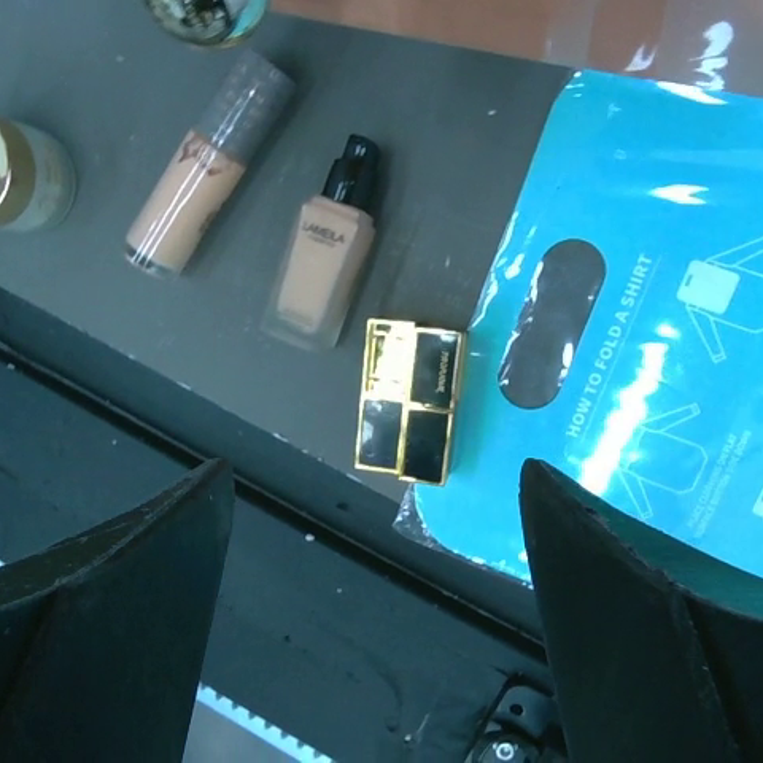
Looking at the black cap at column 350, row 183 and the gold-rimmed compact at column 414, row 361, the one that is larger in real life is the gold-rimmed compact.
The vertical direction in the picture that takes the black cap at column 350, row 183 to the gold-rimmed compact is down.
